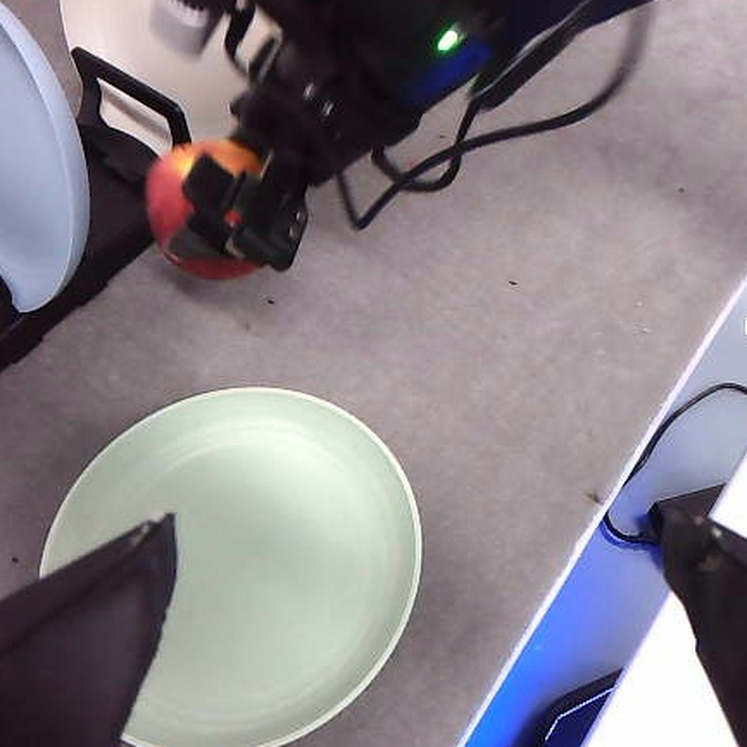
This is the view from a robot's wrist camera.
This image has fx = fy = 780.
After turning this image 90 degrees to the right, is the apple in the bottom or top half?
Answer:
top
If only the right half of the picture were kept, would the apple be cropped out?
Answer:
yes
